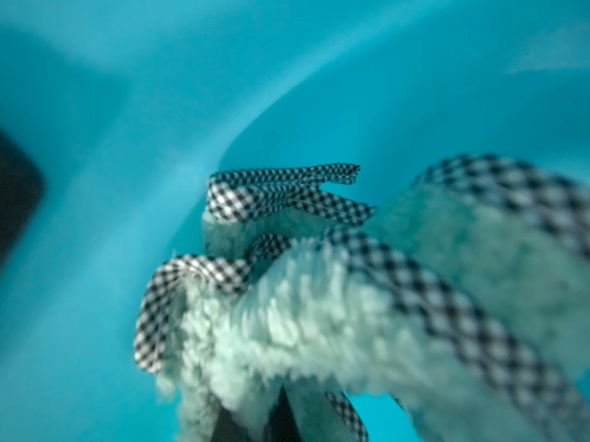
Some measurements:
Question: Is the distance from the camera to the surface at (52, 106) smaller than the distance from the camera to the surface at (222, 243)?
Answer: yes

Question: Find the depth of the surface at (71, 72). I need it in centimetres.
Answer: 5.3 cm

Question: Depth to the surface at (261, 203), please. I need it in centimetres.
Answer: 8.7 cm

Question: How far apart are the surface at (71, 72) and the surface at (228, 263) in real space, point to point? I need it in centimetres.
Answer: 6.0 cm

